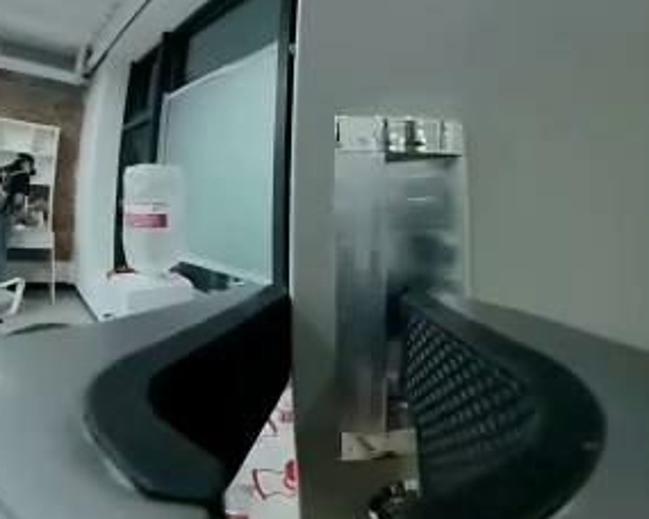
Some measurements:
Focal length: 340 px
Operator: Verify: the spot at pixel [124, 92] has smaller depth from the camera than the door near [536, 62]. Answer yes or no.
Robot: no
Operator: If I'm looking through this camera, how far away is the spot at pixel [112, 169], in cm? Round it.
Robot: Depth: 311 centimeters.
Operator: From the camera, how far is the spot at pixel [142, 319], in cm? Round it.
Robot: It's 8 centimeters away.
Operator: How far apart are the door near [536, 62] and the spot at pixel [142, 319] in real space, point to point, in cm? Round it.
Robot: ~14 centimeters
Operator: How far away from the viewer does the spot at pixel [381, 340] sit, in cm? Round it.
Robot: The depth is 11 centimeters.
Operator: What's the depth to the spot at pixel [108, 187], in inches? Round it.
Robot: Looks like 123 inches.
